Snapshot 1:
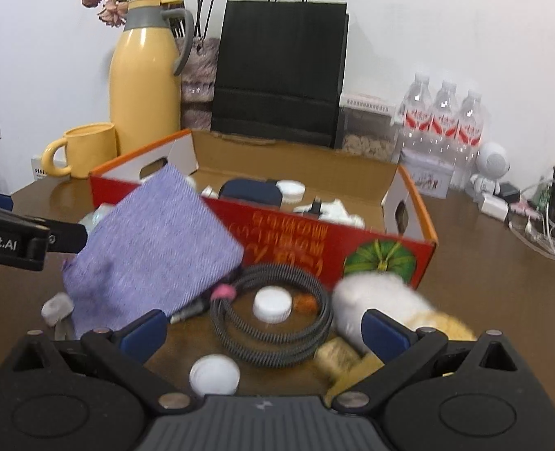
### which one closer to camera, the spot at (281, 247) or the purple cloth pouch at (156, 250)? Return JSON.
{"value": "purple cloth pouch at (156, 250)"}

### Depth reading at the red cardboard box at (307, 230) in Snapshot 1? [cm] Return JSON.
{"value_cm": 23.2}

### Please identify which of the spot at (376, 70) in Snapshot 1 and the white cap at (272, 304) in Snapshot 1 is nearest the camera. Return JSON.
{"value": "white cap at (272, 304) in Snapshot 1"}

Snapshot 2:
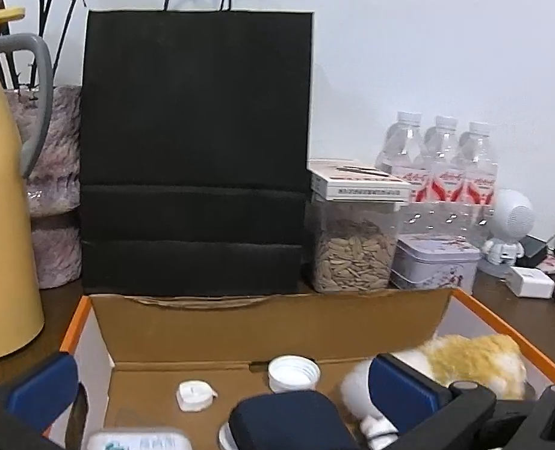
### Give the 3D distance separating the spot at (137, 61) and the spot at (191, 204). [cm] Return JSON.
{"value_cm": 17.0}

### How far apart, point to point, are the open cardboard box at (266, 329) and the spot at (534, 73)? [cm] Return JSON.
{"value_cm": 62.7}

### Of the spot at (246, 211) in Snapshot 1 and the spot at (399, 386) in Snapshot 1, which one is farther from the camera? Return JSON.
{"value": "spot at (246, 211) in Snapshot 1"}

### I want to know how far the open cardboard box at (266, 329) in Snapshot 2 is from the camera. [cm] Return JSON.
{"value_cm": 36.4}

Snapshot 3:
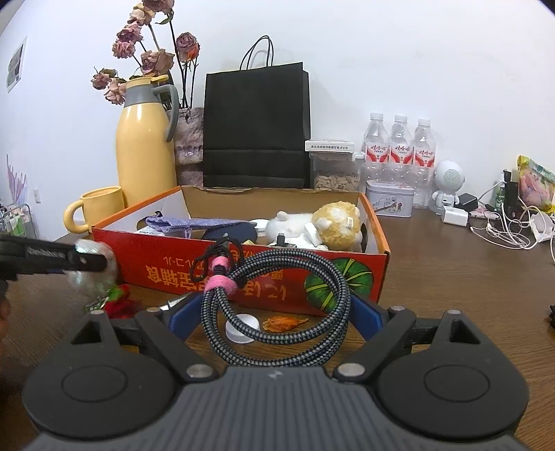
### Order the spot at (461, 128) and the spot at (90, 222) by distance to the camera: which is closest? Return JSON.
{"value": "spot at (90, 222)"}

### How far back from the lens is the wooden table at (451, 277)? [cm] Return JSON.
{"value_cm": 28.2}

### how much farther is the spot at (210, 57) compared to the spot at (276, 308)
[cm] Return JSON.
{"value_cm": 37.3}

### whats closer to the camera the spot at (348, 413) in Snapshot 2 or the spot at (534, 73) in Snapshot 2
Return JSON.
{"value": "spot at (348, 413) in Snapshot 2"}

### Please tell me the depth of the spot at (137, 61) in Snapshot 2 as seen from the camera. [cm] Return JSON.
{"value_cm": 44.3}

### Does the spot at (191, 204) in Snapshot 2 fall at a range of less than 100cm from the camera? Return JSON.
{"value": true}

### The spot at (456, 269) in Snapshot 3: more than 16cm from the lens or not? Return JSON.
{"value": true}

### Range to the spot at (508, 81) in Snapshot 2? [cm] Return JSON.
{"value_cm": 63.1}

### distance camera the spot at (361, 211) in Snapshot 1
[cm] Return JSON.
{"value_cm": 41.4}

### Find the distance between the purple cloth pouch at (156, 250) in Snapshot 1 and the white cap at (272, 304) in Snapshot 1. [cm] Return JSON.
{"value_cm": 9.7}

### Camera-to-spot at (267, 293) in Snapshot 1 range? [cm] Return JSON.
{"value_cm": 23.5}

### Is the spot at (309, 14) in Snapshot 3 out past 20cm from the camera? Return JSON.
{"value": true}

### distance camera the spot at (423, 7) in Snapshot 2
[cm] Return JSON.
{"value_cm": 57.8}

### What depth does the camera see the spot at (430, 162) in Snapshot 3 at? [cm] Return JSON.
{"value_cm": 52.9}

